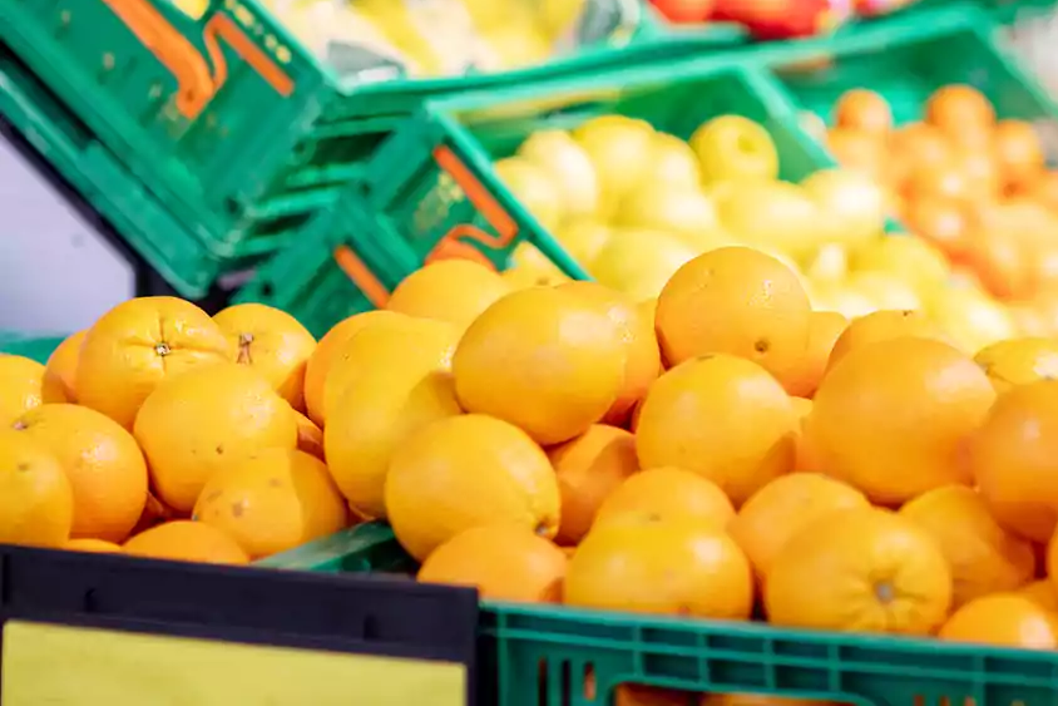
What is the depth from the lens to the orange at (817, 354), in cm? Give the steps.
Opposite edges: (834, 311), (791, 395)
Actual size parallel to the image plane ≈ 4.9 cm
Size in the image = √((834 − 791)² + (395 − 311)²) = 94 px
Focal length ≈ 3520 px
Distance = focal length × actual size ÷ size in the image = 3520 × 4.9 ÷ 94 = 183.5 cm
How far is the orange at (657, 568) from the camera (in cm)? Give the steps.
Opposite edges: (568, 561), (753, 577)
Actual size parallel to the image plane ≈ 8.1 cm
Size in the image = √((753 − 568)² + (577 − 561)²) = 186 px
Distance = focal length × actual size ÷ size in the image = 3520 × 8.1 ÷ 186 = 153.3 cm
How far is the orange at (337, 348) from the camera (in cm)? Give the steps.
Opposite edges: (389, 310), (308, 417)
Actual size parallel to the image plane ≈ 6.7 cm
Size in the image = √((389 − 308)² + (417 − 310)²) = 134 px
Distance = focal length × actual size ÷ size in the image = 3520 × 6.7 ÷ 134 = 176.0 cm
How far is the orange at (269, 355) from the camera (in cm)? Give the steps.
Opposite edges: (213, 316), (303, 390)
Actual size parallel to the image plane ≈ 6.0 cm
Size in the image = √((303 − 213)² + (390 − 316)²) = 117 px
Distance = focal length × actual size ÷ size in the image = 3520 × 6.0 ÷ 117 = 180.5 cm
